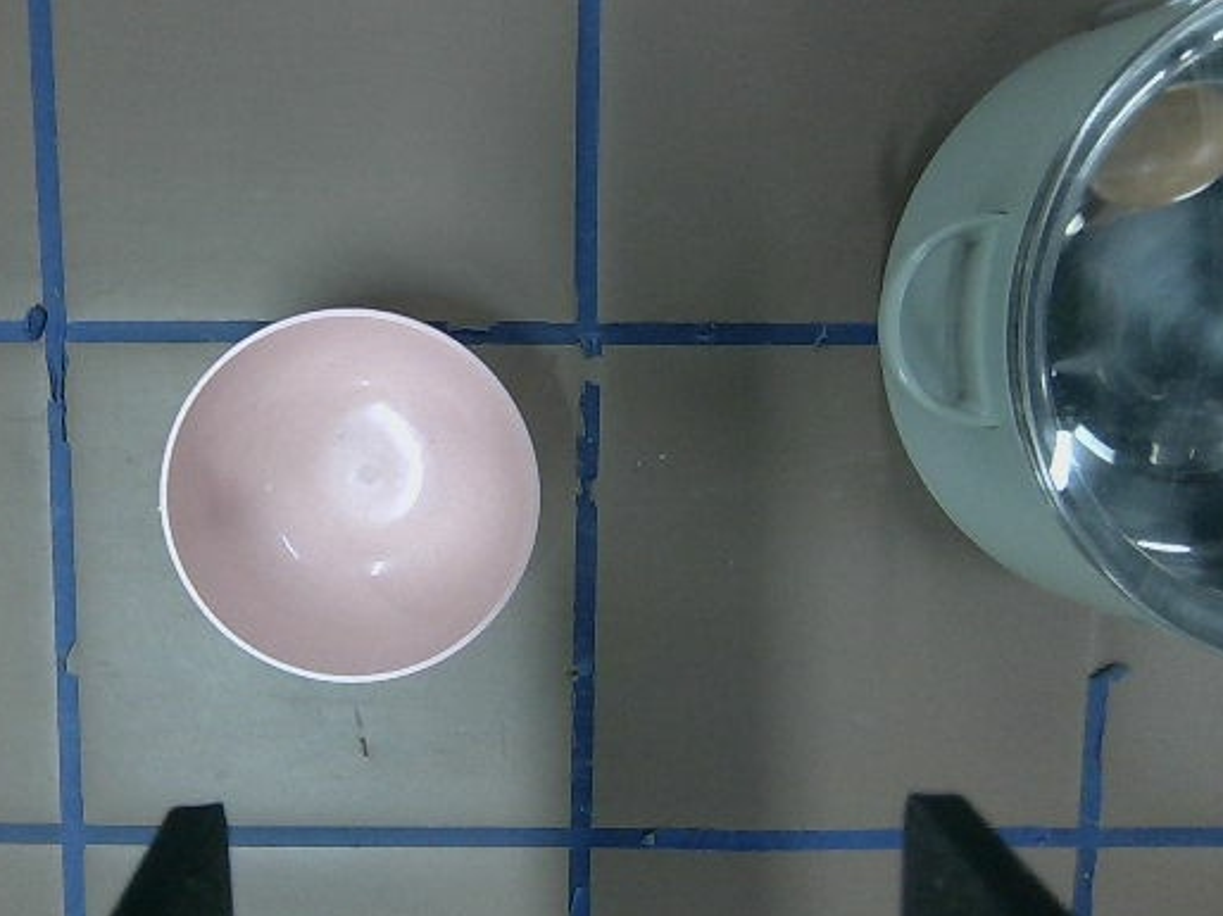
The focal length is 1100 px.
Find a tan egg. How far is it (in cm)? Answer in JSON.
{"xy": [1167, 155], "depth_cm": 41.1}
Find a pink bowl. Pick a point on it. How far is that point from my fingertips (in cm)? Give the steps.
Where the fingertips would meet: at (557, 829), depth ≈ 16.0 cm
Pink bowl: at (353, 484), depth ≈ 48.6 cm
Forward = object depth − fingertip depth = 48.6 − 16.0 = 32.6 cm
Right of the fingertips ≈ -6.6 cm
Down from the fingertips ≈ -3.4 cm
Straight-line distance = √(forward² + right² + down²) = √(32.6² + (-6.6)² + (-3.4)²) = 33.4 cm
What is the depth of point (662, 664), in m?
0.506
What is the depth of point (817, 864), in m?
0.521
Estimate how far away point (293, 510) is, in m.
0.481
